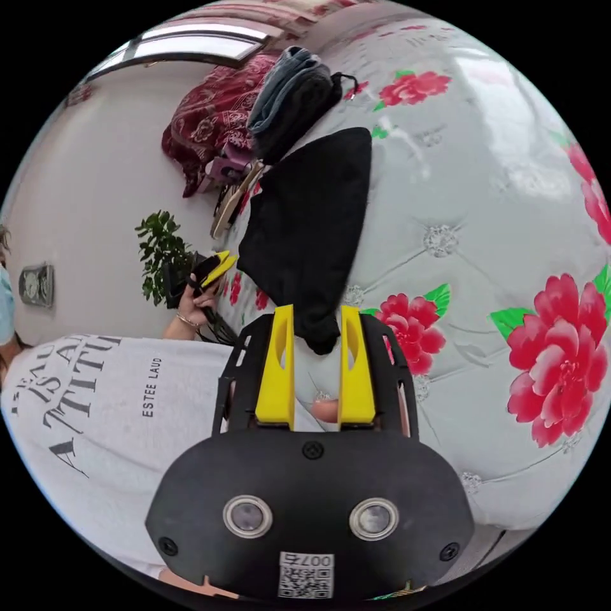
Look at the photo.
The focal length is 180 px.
[request] What's the camera depth reading for the surface at (295, 268) in cm? Round it.
[reply] ~27cm
[request] So how far away from us is the shorts located at (305, 223) in this picture in cm? Round it.
[reply] ~26cm
[request] distance the surface at (231, 195) and the shorts located at (305, 223)
Report lengths in cm. Round it.
[reply] ~68cm
